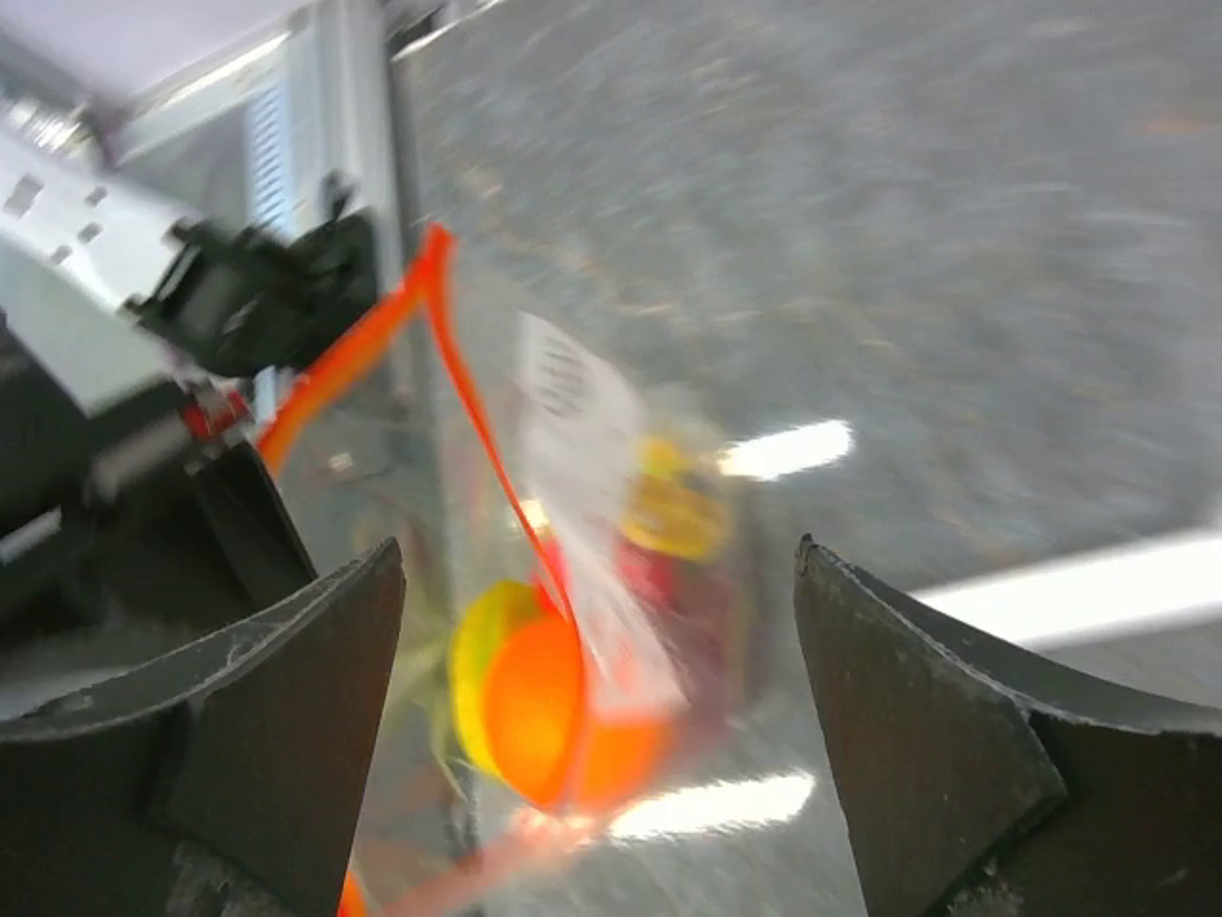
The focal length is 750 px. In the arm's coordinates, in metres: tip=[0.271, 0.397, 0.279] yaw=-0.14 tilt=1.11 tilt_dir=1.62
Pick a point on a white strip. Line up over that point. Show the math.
White strip: at (1159, 583)
Going straight down, the gripper lands at: (783, 598)
Error right in the picture ≈ 0.164 m
Error up in the picture ≈ 0.003 m
Picture right, in the arm's axes = (cos(yaw), sin(yaw)) = (cos(-0.14), sin(-0.14)) = (0.990, -0.140)
Picture up, in the arm's axes = (-sin(yaw), cos(yaw)) = (0.140, 0.990)
Move = error right × picture right + error up × picture up = 0.164 × (0.990, -0.140) + 0.003 × (0.140, 0.990) = (0.163, -0.020) m
Goal = tip + move = (0.271, 0.397) + (0.163, -0.020) = (0.434, 0.377) m
Length of the move = √(0.163² + (-0.020)²) = 0.164 m
Lined up already (within 0.02 m)? 0.164 ≥ 0.02, so no
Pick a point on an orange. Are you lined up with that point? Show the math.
Orange: at (562, 755)
Going straight down, the gripper lands at: (783, 598)
Error right in the picture ≈ -0.068 m
Error up in the picture ≈ -0.061 m
Picture right, in the arm's axes = (cos(yaw), sin(yaw)) = (cos(-0.14), sin(-0.14)) = (0.990, -0.140)
Picture up, in the arm's axes = (-sin(yaw), cos(yaw)) = (0.140, 0.990)
Move = error right × picture right + error up × picture up = -0.068 × (0.990, -0.140) + (-0.061) × (0.140, 0.990) = (-0.076, -0.051) m
Goal = tip + move = (0.271, 0.397) + (-0.076, -0.051) = (0.195, 0.346) m
Length of the move = √((-0.076)² + (-0.051)²) = 0.092 m
Lined up (within 0.02 m)? 0.092 ≥ 0.02, so no
